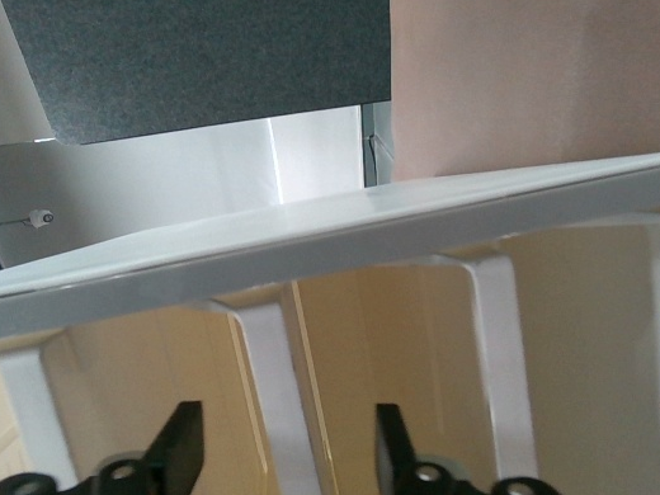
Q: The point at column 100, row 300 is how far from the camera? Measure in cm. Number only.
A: 12.9
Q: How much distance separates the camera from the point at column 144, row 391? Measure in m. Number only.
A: 0.169
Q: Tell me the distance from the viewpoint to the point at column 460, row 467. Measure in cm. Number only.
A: 18.5
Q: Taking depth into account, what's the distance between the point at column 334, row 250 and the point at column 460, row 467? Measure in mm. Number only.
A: 110
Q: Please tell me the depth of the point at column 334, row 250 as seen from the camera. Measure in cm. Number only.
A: 13.2
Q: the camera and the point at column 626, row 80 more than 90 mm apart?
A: Yes
